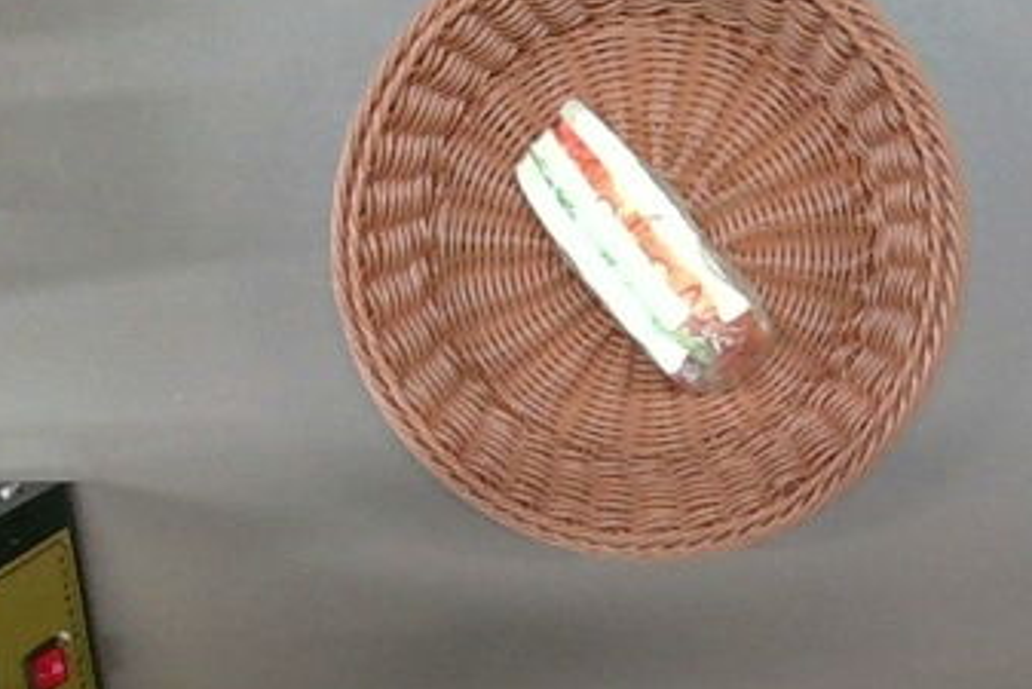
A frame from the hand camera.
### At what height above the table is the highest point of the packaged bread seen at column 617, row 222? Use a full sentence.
The top of the packaged bread seen at column 617, row 222 is 130 mm above the table.

